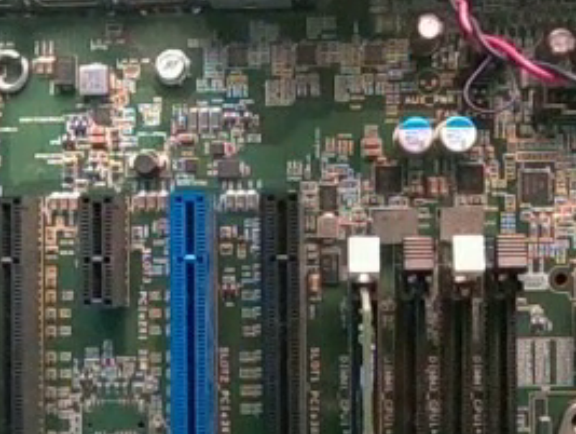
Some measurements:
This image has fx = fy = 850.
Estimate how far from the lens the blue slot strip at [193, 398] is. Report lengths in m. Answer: Roughly 0.194 m.
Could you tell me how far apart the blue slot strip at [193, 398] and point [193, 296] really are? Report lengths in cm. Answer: ~2.3 cm
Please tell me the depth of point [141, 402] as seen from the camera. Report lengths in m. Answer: Point [141, 402] sits about 0.201 m away.
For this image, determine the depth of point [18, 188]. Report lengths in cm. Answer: Its depth is about 20.5 cm.
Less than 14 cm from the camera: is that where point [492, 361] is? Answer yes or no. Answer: No
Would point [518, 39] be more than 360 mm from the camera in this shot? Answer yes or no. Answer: No
